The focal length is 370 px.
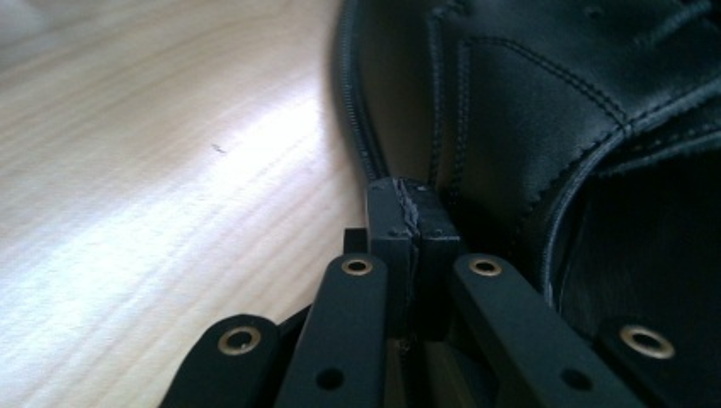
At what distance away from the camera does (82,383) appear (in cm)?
10.8

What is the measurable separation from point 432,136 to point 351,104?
2.54 inches

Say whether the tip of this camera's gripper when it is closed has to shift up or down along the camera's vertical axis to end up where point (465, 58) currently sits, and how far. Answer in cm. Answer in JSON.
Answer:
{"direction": "up", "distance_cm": 4.0}

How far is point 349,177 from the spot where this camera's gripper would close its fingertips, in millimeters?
47

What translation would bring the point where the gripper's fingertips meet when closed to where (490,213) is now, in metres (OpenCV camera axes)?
(0.022, 0.000, -0.022)

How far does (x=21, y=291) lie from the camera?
10.9 cm

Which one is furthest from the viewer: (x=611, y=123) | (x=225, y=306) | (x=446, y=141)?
(x=225, y=306)

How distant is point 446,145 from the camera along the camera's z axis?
0.10 metres

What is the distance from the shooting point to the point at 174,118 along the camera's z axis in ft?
0.45

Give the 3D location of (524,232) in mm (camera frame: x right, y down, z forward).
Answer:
(37, 6, 82)

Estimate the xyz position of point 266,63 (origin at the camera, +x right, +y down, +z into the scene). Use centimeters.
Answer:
(-4.0, -5.9, 15.5)

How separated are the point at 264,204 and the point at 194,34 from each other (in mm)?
75

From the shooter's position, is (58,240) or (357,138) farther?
(357,138)

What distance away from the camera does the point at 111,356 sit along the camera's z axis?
11.2 centimetres

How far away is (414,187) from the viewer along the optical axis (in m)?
0.10

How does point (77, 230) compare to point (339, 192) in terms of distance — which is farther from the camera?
point (339, 192)

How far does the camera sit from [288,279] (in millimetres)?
136

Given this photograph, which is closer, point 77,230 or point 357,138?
point 77,230

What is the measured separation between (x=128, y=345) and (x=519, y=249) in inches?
4.64

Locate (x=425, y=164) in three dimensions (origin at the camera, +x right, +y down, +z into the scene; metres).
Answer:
(0.020, -0.012, 0.111)

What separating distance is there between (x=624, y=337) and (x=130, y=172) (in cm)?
14.4

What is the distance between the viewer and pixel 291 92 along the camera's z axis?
15.6 centimetres

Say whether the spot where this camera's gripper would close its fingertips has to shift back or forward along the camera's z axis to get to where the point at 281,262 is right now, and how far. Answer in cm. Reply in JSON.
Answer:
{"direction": "forward", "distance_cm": 2.5}

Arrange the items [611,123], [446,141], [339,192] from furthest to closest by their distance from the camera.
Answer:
[339,192] → [446,141] → [611,123]

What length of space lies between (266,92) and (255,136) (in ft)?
0.07

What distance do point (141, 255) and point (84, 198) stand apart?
0.03m

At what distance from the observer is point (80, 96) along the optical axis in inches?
5.02
